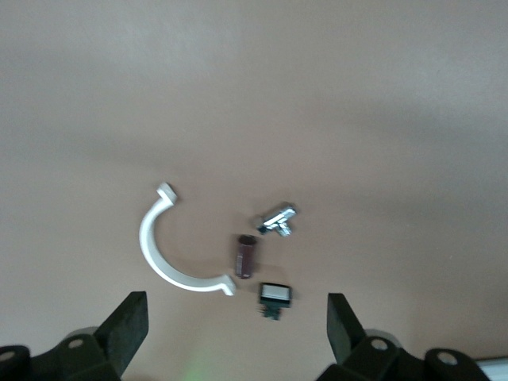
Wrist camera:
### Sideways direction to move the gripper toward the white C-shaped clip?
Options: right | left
left

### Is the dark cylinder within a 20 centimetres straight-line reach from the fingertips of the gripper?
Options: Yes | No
No

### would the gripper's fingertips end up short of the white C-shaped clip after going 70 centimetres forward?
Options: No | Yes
No

